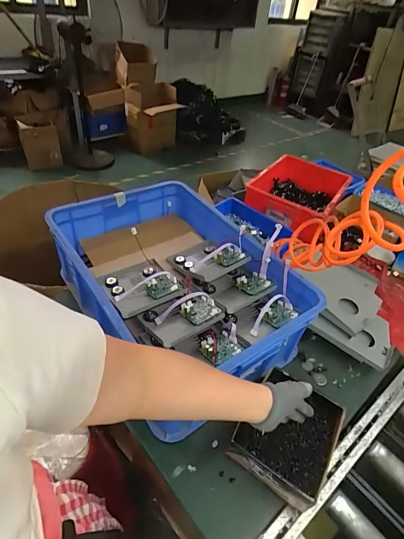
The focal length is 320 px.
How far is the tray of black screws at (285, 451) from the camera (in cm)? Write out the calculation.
Opposite edges: (323, 395), (262, 482)
Real size ≈ 20.7 cm
Apparent size = √((323 - 262)² + (482 - 395)²) = 106 px
Depth = focal length · real size / apparent size = 320 · 20.7 / 106 = 62.5 cm
